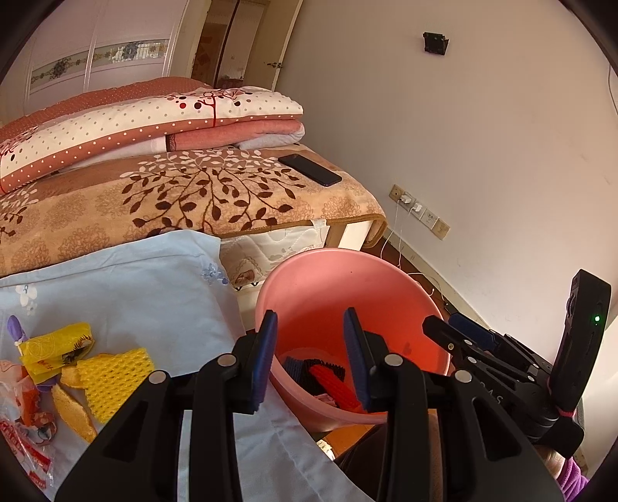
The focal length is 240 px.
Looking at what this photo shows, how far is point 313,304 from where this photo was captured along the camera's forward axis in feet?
1.15

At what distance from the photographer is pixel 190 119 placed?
1.354 ft

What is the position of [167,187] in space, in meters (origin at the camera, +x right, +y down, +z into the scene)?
(-0.248, -0.117, 0.349)

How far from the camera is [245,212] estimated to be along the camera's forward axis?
1.279 feet

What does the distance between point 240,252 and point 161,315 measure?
9.28 inches

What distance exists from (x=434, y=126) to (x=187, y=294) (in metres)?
1.33

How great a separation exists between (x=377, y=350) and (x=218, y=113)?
1.820 ft

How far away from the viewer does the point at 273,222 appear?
0.41m

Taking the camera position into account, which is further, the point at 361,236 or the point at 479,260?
the point at 479,260

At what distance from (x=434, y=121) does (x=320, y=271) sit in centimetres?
120.0

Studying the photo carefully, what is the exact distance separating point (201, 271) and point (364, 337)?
229 millimetres

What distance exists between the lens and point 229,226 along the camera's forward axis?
0.37 m

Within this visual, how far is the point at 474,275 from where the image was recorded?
1.02m

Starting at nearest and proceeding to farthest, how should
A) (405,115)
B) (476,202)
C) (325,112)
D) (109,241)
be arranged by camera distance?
(109,241)
(476,202)
(405,115)
(325,112)

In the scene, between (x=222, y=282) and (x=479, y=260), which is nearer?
(x=222, y=282)

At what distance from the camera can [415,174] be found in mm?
1188

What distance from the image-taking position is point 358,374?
0.265 ft

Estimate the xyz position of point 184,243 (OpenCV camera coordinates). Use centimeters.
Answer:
(-16.2, -1.5, 27.7)

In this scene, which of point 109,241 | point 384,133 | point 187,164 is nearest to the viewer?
point 109,241

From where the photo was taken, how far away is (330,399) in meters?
0.31

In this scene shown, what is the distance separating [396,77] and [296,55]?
1.25 metres

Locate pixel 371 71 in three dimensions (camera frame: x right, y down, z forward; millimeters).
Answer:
(409, -1220, 1195)

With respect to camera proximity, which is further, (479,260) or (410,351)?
(479,260)
